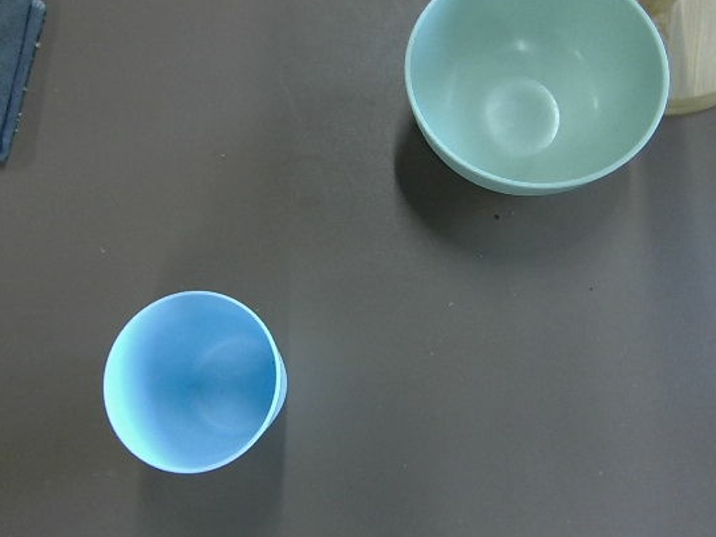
> distance from the surface at x=541, y=364 to the surface at x=682, y=243? Tell me briefly.
It comes to 4.2 inches.
> Depth to the surface at x=632, y=13, please. Tell me briefly.
12.7 inches from the camera.
> depth of the surface at x=601, y=344
Tell me briefly.
About 13.4 inches from the camera.
> How far into the scene is the surface at x=682, y=243, counting from the camera? Tell me briefly.
Close to 13.8 inches.
> Depth of the surface at x=85, y=43 from the viewer? Tell me briefly.
About 15.7 inches.
> How distant is the surface at x=85, y=43 from the surface at x=632, y=13? Tell me briefly.
Straight line: 13.2 inches.
> How far is the surface at x=617, y=152 from me, looking through this camera? Tell me briefly.
Roughly 12.3 inches.
> Can you tell how far the surface at x=490, y=469 is from the camera? Tell me briefly.
Close to 12.9 inches.
